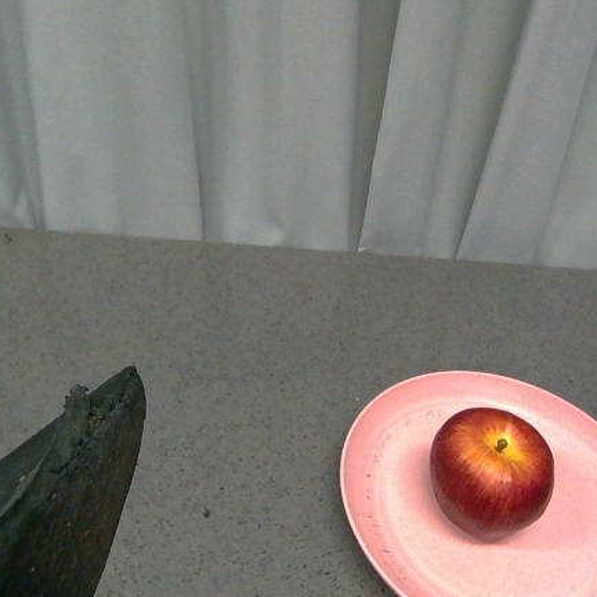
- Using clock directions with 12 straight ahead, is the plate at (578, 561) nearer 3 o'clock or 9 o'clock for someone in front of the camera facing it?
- 9 o'clock
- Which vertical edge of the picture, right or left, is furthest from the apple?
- Left
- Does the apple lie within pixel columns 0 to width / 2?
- No
